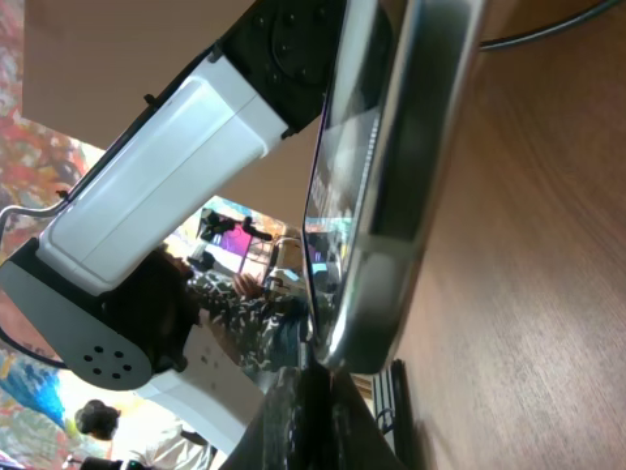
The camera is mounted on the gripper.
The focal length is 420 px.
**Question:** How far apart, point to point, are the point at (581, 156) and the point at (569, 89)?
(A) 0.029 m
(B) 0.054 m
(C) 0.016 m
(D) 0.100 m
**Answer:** (D)

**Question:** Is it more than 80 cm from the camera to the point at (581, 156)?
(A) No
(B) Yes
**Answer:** (A)

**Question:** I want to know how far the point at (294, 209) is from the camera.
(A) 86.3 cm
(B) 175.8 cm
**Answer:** (A)

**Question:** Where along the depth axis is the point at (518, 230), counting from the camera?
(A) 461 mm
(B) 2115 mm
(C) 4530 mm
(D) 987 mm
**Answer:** (A)

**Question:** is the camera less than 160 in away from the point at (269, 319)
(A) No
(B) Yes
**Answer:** (B)

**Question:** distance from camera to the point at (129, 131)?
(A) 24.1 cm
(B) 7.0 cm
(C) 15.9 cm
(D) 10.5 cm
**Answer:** (A)

